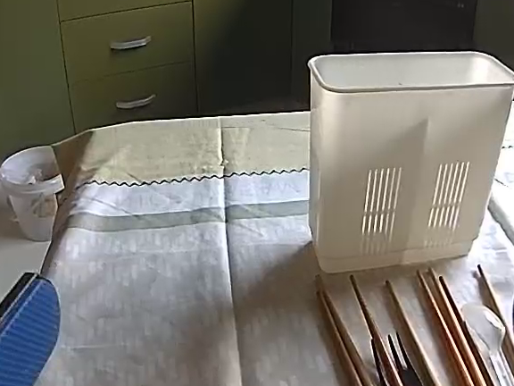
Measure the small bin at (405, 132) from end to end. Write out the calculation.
Real size ≈ 16.3 cm
Endpoints: (413, 53), (414, 262)
Size in the image = √((414 - 413)² + (262 - 53)²) = 209 px
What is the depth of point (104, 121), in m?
1.892
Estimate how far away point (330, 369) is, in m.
0.333
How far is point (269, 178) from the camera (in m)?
0.539
